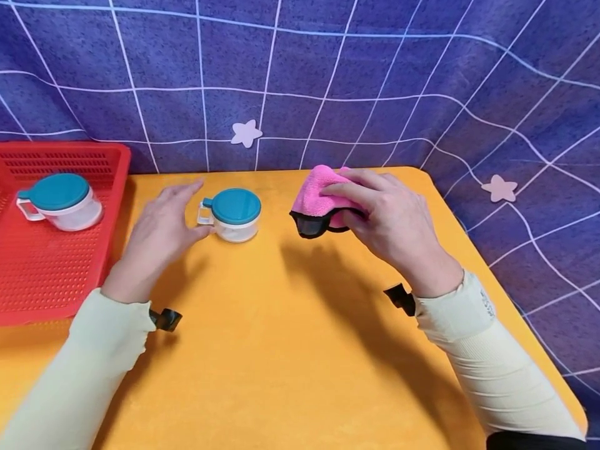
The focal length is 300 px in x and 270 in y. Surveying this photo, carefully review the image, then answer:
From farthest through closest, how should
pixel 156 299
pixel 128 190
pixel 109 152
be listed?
1. pixel 128 190
2. pixel 109 152
3. pixel 156 299

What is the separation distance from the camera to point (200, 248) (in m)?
0.519

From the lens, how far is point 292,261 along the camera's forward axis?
53.9 cm

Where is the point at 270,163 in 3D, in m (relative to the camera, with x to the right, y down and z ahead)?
(-0.067, -0.152, 0.661)

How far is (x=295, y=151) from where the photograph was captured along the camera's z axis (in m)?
0.648

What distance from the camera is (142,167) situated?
59.4 cm

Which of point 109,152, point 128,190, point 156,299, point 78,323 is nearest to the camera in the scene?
point 78,323

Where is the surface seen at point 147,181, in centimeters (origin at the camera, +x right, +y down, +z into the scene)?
(-31.8, -10.0, 59.8)

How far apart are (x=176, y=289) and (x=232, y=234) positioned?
145 mm

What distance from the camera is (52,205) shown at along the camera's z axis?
0.440 m

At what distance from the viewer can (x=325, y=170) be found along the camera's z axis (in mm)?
392

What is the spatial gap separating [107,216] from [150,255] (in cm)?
15.3

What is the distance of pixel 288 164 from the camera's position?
671 mm

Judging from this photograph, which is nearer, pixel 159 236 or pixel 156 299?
pixel 159 236

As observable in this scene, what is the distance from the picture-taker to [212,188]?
1.999 ft

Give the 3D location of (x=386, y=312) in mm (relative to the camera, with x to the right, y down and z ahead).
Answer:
(143, 162, 508)

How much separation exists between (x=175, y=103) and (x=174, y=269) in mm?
309

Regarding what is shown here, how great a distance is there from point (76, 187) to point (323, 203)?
15.81 inches

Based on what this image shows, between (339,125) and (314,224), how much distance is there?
11.79 inches

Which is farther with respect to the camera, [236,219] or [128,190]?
[128,190]

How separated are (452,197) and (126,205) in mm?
704

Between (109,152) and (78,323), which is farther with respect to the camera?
(109,152)

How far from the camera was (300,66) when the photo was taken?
18.49 inches
